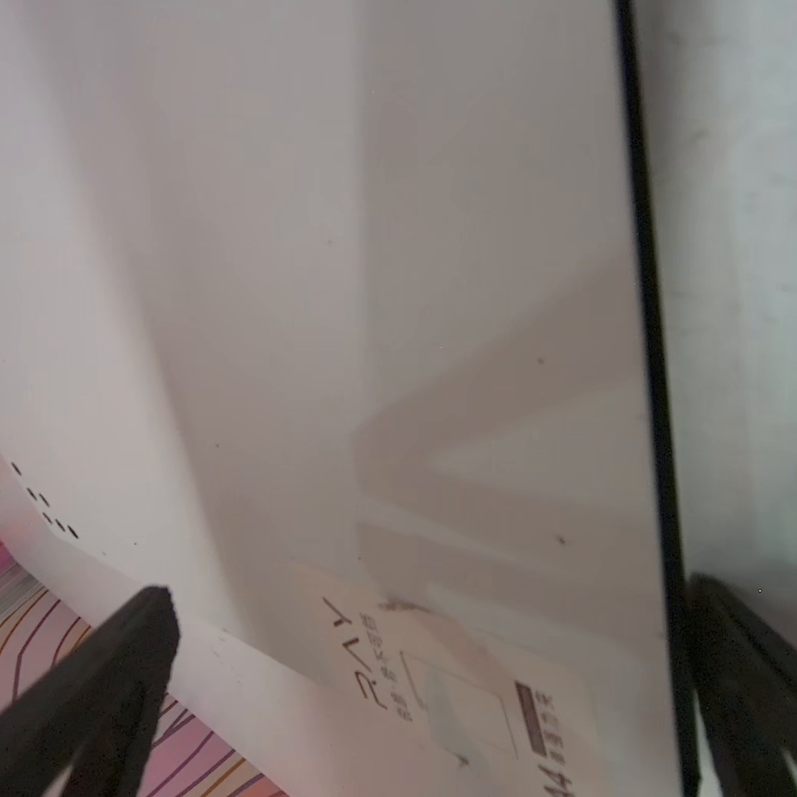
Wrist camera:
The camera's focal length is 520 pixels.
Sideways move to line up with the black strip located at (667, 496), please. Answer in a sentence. Compared with the fingertips, the black strip located at (667, 496) sits off to the side by 4.2cm to the right.
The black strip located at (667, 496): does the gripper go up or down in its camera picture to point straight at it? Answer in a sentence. In this camera frame, the fingers aim at the black strip located at (667, 496) once they move up.
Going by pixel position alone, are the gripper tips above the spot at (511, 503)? No.
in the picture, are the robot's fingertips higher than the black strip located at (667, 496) No.
